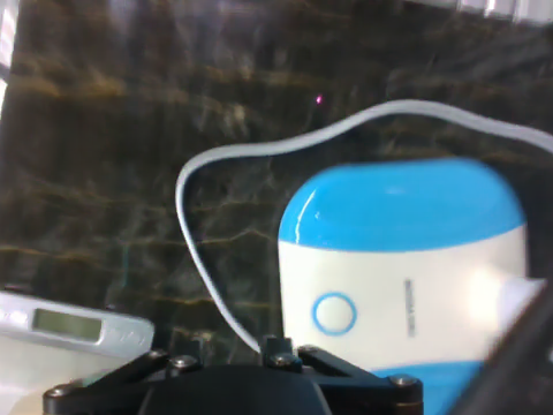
Looking at this photo, is pixel (137, 194) or pixel (547, 310) farther from where the picture was taken? pixel (137, 194)
Given 0.74 meters, is pixel (207, 248) nearer the camera than that? (yes/no) yes
Is pixel (53, 371) less than 0.1 meters from the camera? (yes/no) no
Checking: how far is pixel (353, 156) from pixel (29, 120)? 0.203 meters
For this image, determine the depth of pixel (29, 120). 0.309 meters
Is pixel (353, 156) nearer than 0.6 meters to the camera or not? (yes/no) yes
